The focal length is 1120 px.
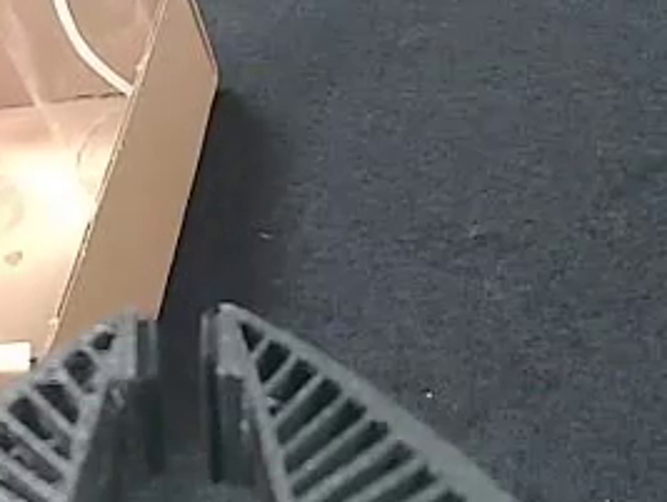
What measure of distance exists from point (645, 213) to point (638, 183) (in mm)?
11

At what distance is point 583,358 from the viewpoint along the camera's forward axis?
270 mm

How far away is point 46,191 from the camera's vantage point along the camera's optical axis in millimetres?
351

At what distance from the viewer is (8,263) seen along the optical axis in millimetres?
332

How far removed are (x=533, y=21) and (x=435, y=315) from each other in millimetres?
121

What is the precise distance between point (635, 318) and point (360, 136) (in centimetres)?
10.5

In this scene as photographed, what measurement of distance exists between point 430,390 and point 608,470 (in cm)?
4.5

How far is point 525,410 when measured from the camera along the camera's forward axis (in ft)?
0.86

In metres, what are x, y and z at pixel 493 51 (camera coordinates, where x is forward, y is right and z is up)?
(0.354, 0.050, 0.063)

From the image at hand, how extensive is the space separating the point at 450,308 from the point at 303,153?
7.8 centimetres

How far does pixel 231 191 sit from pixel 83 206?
1.86 inches

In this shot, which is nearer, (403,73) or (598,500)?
(598,500)

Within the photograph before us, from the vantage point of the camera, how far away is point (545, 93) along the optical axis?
1.104 ft

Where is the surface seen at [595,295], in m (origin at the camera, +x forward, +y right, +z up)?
(0.282, 0.065, -0.011)

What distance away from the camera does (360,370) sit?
0.922ft

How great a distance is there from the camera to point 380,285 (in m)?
0.30

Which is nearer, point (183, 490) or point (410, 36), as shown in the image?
point (183, 490)

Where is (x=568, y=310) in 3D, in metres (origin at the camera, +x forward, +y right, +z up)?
(0.281, 0.058, -0.015)

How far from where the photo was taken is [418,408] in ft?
0.89

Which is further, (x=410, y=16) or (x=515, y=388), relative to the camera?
(x=410, y=16)

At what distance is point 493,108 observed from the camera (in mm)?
337
